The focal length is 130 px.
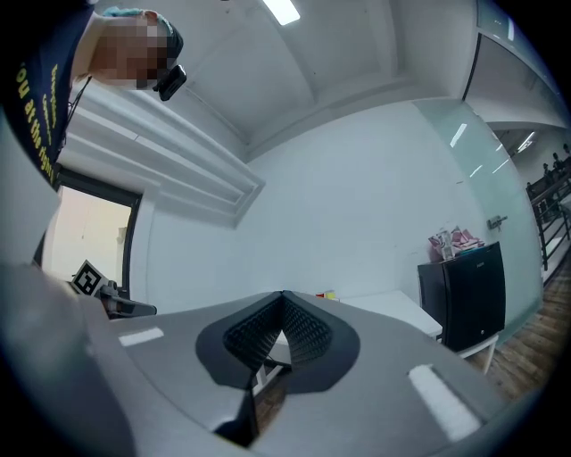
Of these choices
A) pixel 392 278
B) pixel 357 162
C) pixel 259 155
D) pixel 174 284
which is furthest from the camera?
pixel 259 155

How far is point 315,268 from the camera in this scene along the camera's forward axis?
1.074m

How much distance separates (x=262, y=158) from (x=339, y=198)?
3.781 ft

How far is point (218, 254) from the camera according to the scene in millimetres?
1344

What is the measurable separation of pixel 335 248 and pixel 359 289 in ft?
1.204

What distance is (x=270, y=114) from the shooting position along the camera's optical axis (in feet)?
5.898

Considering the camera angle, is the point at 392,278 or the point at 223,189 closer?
the point at 392,278

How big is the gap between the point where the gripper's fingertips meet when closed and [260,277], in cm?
132.3

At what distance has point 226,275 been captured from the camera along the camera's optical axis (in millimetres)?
1347

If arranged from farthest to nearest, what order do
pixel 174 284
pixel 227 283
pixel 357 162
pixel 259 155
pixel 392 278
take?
pixel 259 155 > pixel 227 283 > pixel 357 162 > pixel 174 284 > pixel 392 278

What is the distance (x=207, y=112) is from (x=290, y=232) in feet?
6.769

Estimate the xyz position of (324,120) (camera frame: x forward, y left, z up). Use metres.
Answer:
(1.474, -0.535, 1.401)

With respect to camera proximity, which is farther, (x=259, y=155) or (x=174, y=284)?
(x=259, y=155)

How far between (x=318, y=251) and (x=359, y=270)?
36.5 cm

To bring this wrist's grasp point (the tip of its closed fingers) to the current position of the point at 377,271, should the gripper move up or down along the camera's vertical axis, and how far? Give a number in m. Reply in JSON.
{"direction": "down", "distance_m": 0.284}

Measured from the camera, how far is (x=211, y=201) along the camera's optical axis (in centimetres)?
143.7

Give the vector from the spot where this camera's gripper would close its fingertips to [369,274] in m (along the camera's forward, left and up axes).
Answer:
(0.755, -0.640, -0.308)

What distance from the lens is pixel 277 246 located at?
4.225ft

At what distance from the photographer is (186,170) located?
1128mm

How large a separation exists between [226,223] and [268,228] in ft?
1.841

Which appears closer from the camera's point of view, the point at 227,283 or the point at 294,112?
the point at 227,283

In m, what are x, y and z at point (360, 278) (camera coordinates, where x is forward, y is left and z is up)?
(0.886, -0.575, -0.399)

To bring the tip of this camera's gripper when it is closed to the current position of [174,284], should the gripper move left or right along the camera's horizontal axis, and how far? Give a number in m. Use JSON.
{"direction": "left", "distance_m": 0.899}

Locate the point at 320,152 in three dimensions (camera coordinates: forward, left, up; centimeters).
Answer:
(125.5, -37.8, 75.5)

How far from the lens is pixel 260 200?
5.001ft

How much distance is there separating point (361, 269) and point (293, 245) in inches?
23.65

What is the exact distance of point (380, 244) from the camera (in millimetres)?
866
